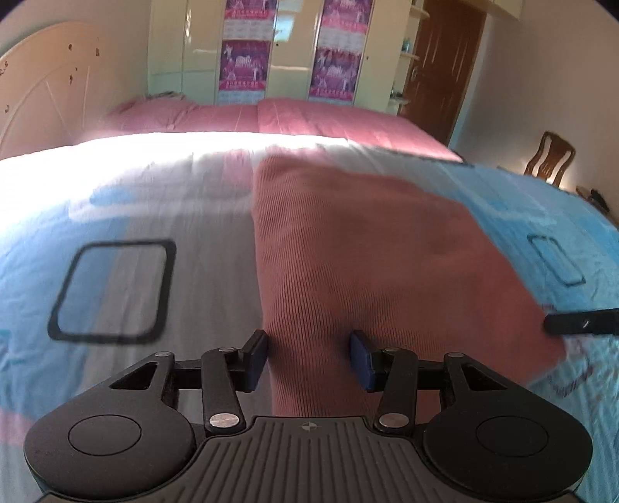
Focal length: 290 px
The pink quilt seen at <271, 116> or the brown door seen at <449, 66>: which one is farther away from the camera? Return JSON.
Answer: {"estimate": "brown door"}
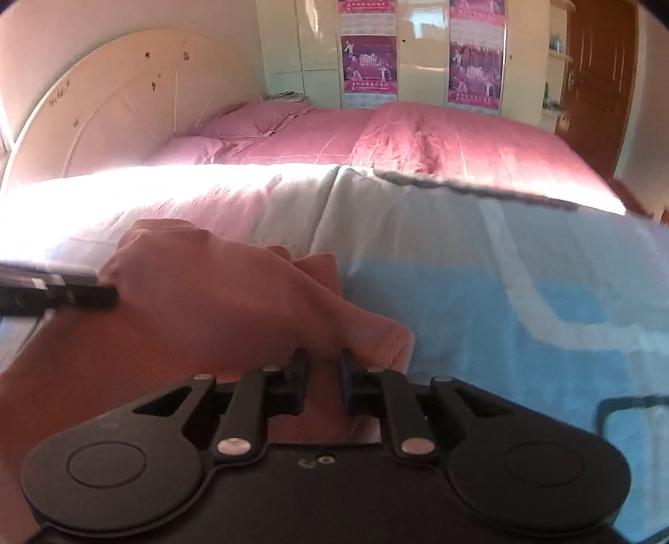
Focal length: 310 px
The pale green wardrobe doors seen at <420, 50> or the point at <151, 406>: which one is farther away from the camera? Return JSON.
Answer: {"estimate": "pale green wardrobe doors seen at <420, 50>"}
